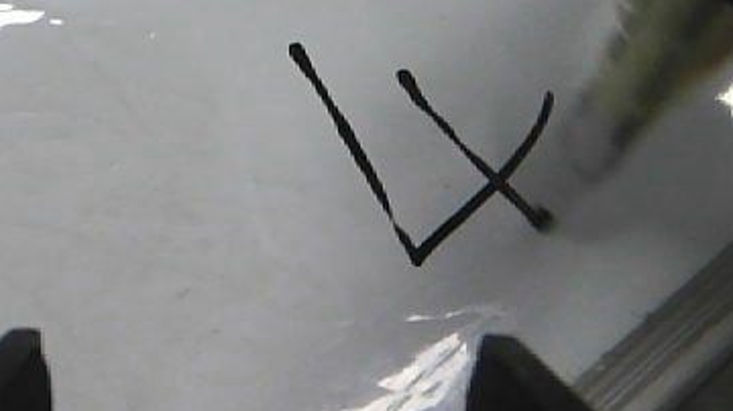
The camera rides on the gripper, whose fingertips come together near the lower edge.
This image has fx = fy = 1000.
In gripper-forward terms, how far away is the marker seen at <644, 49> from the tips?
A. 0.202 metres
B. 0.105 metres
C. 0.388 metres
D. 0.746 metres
B
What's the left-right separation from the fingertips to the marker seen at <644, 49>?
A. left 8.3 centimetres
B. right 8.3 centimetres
B
